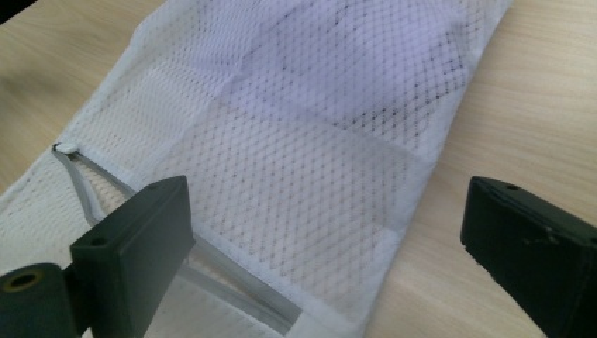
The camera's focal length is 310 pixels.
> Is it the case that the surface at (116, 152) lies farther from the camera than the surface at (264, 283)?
Yep
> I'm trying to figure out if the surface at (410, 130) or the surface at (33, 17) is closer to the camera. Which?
The surface at (410, 130)
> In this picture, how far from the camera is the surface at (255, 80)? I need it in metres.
About 0.227 m
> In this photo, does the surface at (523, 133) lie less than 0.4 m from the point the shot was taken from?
Yep
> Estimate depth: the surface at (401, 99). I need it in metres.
About 0.185 m
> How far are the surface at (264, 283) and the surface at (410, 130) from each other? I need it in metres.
About 0.122 m
